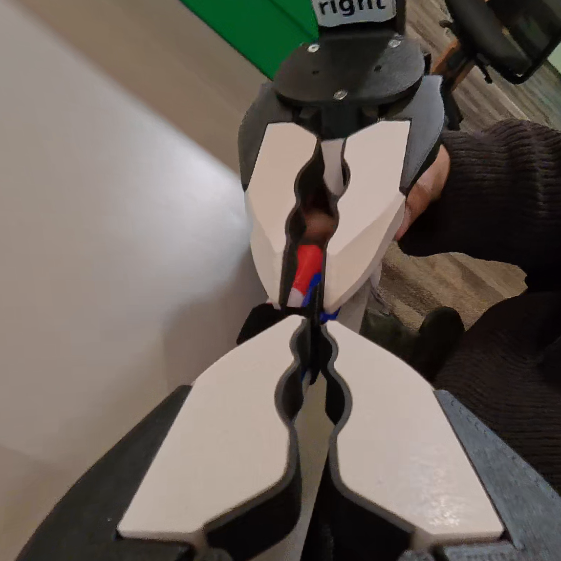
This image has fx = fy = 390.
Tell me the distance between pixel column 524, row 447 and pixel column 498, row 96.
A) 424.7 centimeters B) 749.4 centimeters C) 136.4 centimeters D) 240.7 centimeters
A
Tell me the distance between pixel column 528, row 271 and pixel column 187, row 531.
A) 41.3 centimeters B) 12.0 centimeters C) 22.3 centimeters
A
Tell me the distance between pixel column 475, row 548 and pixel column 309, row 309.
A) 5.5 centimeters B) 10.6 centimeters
B
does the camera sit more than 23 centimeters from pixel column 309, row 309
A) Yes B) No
B
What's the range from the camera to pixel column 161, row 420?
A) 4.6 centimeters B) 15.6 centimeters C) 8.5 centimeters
C
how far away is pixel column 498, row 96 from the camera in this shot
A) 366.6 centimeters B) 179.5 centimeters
A
